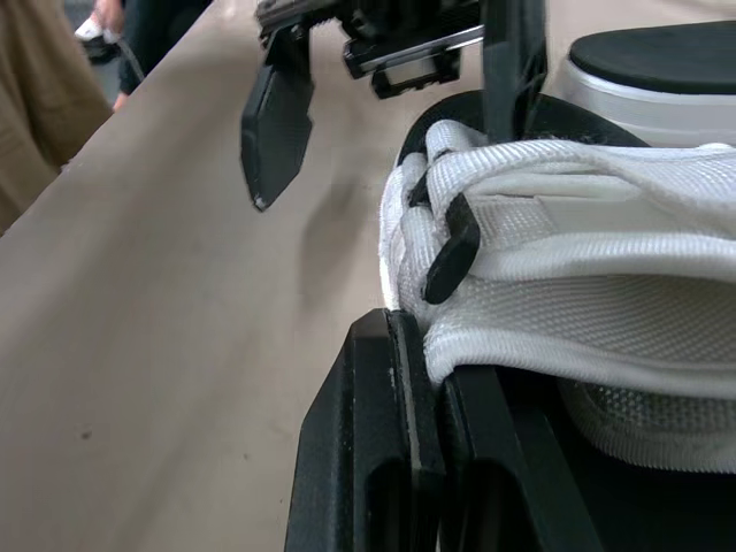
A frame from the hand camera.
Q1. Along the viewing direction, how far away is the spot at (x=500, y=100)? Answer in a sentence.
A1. Along the camera's viewing axis, the spot at (x=500, y=100) is 10.3 cm out.

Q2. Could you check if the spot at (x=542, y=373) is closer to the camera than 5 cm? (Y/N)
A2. N

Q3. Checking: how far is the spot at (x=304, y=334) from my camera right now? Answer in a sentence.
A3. The distance between the lens and the spot at (x=304, y=334) is 17.8 cm.

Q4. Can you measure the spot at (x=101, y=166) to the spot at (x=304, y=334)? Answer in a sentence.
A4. The straight-line distance between the spot at (x=101, y=166) and the spot at (x=304, y=334) is 15.4 cm.

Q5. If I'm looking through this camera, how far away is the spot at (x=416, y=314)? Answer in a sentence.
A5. Measured from the camera, the spot at (x=416, y=314) is 7.6 cm away.

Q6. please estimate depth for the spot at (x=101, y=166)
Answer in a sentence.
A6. In camera coordinates, the spot at (x=101, y=166) has a depth of 23.7 cm.

